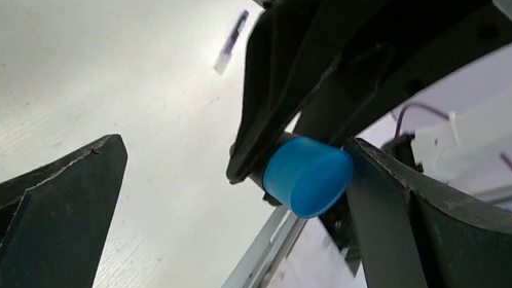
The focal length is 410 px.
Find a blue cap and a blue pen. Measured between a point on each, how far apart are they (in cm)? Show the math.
Blue cap: at (307, 174), depth: about 13.4 cm
Blue pen: at (225, 55), depth: about 56.5 cm
Offset in the image plane: about 10.1 cm
Depth offset = 56.5 - 13.4 = 43.1 cm
Straight-line distance = sqrt(offset in the image plane^2 + depth offset^2) = sqrt(10.1^2 + 43.1^2) = 44.3 cm
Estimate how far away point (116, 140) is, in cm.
14.7
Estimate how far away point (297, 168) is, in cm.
13.8
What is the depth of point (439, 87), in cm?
79.4
